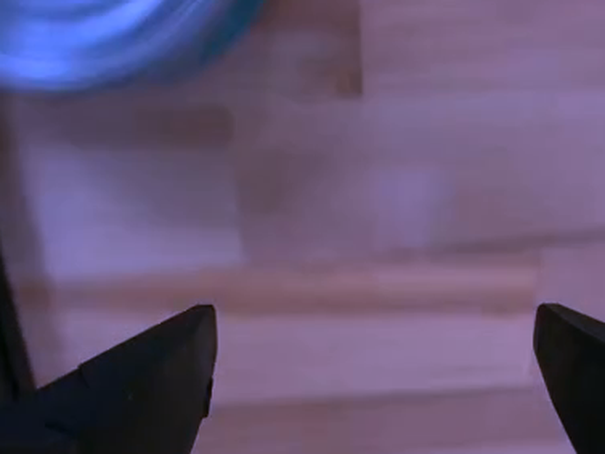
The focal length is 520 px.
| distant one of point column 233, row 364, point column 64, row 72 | Point column 233, row 364 |
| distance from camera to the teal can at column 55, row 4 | 9.6 cm |
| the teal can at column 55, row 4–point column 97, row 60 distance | 1.1 cm |
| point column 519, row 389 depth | 15.1 cm |
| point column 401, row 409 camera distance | 15.5 cm |
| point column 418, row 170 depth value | 13.4 cm |
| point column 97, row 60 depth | 9.9 cm |
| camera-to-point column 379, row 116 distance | 13.1 cm |
